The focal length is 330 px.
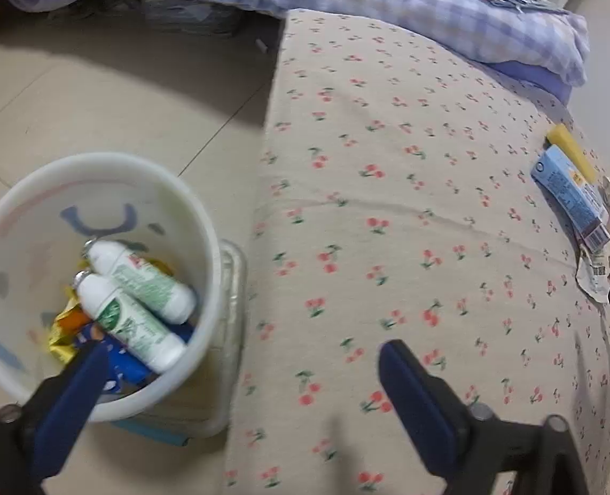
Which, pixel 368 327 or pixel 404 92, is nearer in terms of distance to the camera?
pixel 368 327

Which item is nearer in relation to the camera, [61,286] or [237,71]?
[61,286]

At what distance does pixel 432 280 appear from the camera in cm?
20.5

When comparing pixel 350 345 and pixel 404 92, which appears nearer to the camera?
pixel 350 345

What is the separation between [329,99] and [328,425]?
249mm

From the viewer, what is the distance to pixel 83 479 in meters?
0.311

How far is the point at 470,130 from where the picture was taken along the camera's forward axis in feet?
0.958

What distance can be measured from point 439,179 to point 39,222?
32.7 centimetres

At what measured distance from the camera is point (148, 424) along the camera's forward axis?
27.9 centimetres

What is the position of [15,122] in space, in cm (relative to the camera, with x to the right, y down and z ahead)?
(-66.7, -31.1, 51.2)

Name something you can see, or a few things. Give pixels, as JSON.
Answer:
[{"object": "carton", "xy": [571, 194]}]

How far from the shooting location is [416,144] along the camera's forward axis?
0.257 metres

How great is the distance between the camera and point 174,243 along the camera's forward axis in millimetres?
273

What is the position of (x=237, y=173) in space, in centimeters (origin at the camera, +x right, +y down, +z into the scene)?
(-12.1, -13.8, 58.9)

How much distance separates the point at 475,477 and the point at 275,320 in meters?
0.142

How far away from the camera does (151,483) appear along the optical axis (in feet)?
1.131

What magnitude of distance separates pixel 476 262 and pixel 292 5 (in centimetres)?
46.9

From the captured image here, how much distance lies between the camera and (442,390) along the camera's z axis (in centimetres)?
8.2
